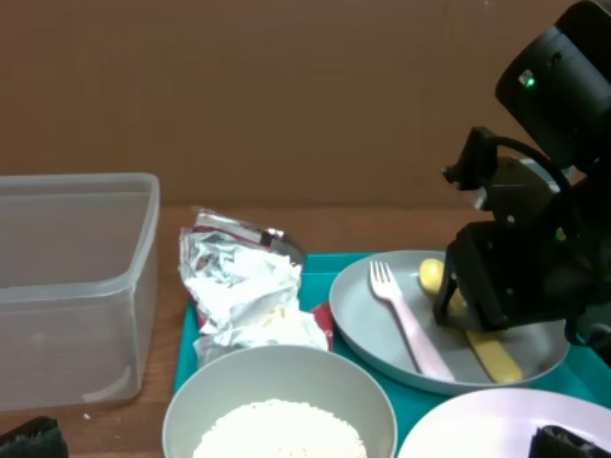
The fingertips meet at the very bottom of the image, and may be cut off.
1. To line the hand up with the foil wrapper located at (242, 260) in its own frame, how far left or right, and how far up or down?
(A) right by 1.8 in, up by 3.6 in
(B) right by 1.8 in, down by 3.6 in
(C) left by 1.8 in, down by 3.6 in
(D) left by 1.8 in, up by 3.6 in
(C) left by 1.8 in, down by 3.6 in
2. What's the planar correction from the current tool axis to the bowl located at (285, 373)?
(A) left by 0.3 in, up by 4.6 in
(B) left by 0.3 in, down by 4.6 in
(B) left by 0.3 in, down by 4.6 in
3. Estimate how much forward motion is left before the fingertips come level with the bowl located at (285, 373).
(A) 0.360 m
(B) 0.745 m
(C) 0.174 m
(C) 0.174 m
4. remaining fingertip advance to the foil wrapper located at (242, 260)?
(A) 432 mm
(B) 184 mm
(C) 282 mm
(C) 282 mm
